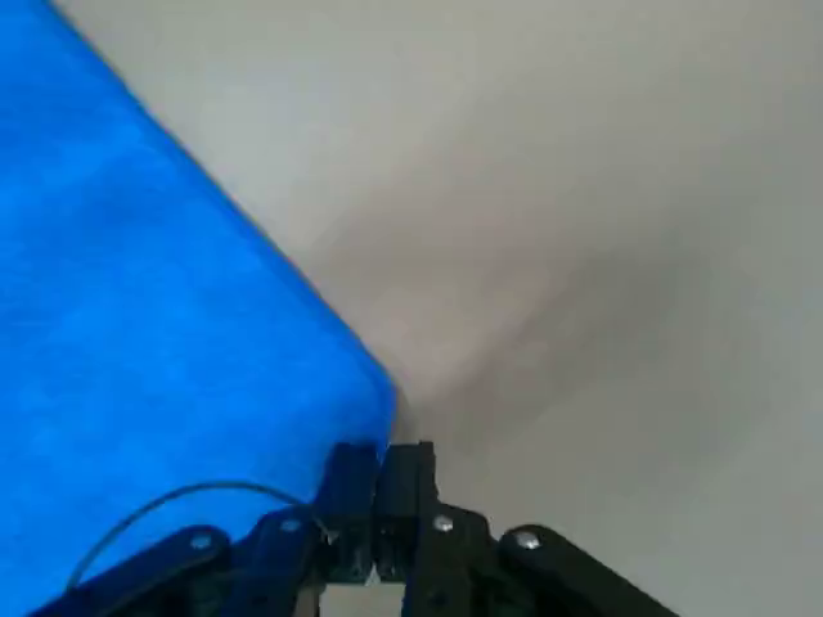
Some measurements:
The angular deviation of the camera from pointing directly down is 12°.
